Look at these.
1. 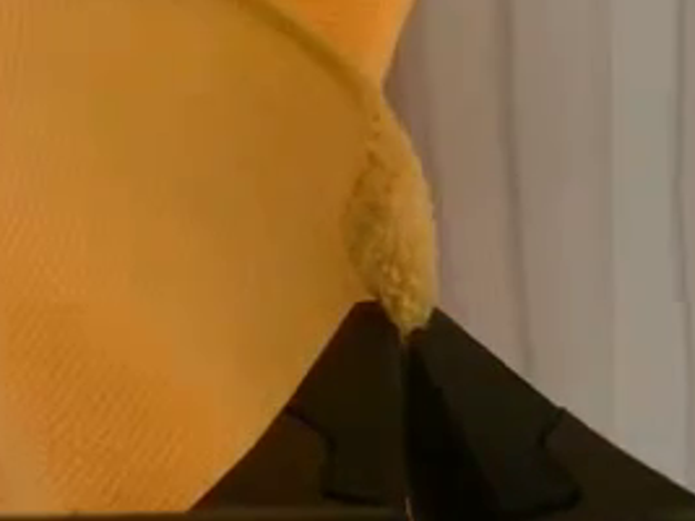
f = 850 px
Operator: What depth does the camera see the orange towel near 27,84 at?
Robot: About 166mm from the camera.
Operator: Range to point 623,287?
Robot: That's 198mm.
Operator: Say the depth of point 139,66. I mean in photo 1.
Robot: The camera is 168mm from point 139,66.
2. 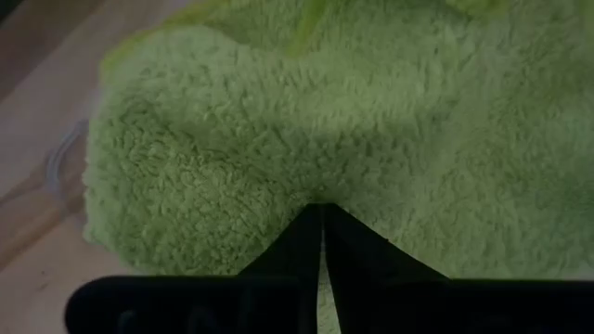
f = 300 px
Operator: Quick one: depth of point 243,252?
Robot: Somewhere near 112mm.
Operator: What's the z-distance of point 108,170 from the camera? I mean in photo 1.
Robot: The camera is 173mm from point 108,170.
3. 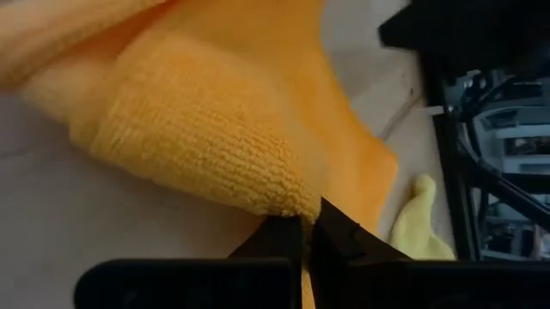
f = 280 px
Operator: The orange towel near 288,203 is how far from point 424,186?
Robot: About 275mm, straight-line.
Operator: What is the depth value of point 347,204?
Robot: 199mm from the camera.
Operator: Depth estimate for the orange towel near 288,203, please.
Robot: Somewhere near 83mm.
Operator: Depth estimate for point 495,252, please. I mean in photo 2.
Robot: About 119mm.
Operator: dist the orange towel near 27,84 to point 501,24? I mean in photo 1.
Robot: Somewhere around 99mm.
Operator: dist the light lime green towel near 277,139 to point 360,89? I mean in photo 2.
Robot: approx 32mm
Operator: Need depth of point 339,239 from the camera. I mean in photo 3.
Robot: 66mm.
